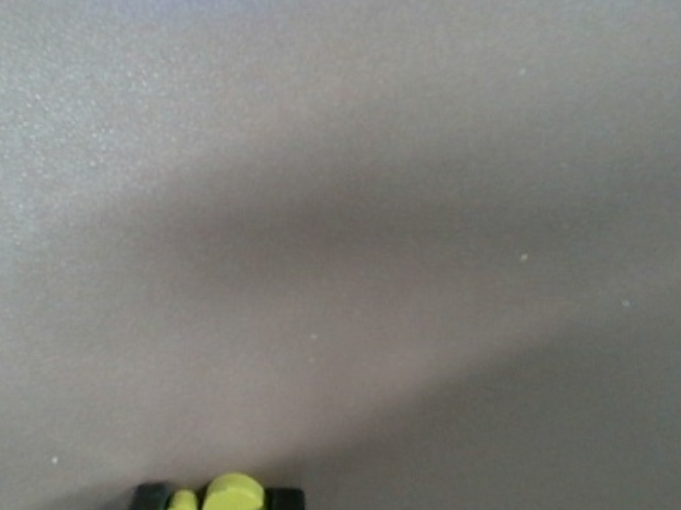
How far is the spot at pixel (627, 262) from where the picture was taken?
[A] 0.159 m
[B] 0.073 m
[A]
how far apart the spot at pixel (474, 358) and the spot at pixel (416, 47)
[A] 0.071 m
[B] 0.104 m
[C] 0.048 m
[A]
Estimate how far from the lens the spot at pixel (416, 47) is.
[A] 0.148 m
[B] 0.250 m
[A]
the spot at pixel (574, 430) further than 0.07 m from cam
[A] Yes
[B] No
[A]
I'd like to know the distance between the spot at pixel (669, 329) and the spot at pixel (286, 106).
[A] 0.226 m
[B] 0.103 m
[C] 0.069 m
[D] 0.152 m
[B]
